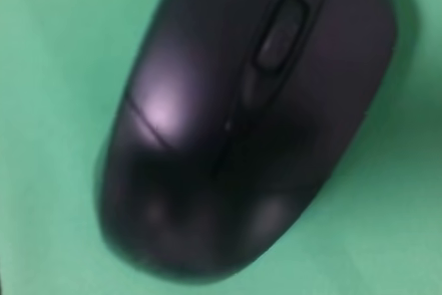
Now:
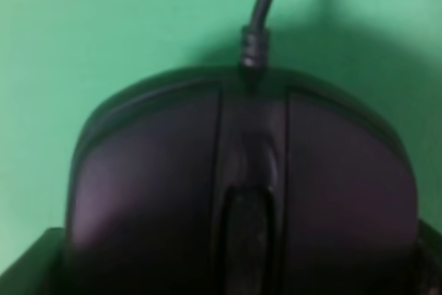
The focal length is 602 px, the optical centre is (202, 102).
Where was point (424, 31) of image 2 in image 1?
out of view
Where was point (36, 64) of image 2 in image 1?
out of view
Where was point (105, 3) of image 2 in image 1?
out of view
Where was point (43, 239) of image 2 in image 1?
on the gripper
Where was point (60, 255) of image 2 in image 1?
on the gripper
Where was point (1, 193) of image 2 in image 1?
[56, 53]
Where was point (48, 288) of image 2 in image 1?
on the gripper
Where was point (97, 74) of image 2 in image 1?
out of view
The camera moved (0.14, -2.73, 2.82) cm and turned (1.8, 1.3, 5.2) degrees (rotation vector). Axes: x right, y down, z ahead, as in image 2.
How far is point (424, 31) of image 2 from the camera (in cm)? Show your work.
Match in image 1: out of view, so can't triangulate
Depth by eye ≈ 13.1 cm
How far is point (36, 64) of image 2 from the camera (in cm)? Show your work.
Match in image 1: out of view, so can't triangulate
Depth by eye ≈ 13.7 cm
